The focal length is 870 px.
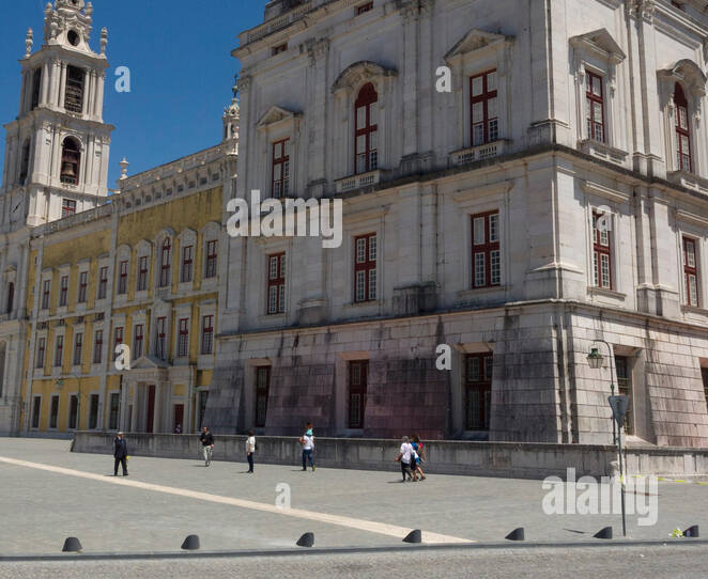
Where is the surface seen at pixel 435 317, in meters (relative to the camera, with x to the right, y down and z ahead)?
(2.74, 0.95, 30.03)

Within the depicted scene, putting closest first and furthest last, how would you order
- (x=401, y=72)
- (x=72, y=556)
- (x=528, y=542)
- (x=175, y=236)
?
(x=72, y=556)
(x=528, y=542)
(x=401, y=72)
(x=175, y=236)

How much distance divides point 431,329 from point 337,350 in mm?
4400

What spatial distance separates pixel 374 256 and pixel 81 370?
94.7 feet

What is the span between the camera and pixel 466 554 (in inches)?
477

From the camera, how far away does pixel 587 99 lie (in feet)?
100

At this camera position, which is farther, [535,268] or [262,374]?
[262,374]

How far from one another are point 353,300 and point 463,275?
501 cm

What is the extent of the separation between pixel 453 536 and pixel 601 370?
15.4 m

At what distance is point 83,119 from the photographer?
219 ft

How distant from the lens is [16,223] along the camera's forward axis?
6389cm

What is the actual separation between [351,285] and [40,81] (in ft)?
145

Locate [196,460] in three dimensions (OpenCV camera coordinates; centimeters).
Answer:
(-579, 627, 3176)

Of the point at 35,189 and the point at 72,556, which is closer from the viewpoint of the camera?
the point at 72,556

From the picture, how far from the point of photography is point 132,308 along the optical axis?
168ft

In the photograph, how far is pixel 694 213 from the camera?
33400mm

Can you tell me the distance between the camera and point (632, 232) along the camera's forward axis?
101ft

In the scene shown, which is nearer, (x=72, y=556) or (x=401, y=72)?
(x=72, y=556)

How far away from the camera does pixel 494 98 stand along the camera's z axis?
101 feet

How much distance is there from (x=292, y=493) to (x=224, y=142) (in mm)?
29853

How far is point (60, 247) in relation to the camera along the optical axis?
59.3m

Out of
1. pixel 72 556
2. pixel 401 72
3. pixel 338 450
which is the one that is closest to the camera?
pixel 72 556

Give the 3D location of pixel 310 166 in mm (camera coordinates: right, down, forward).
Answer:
(-1814, -5110, 35988)
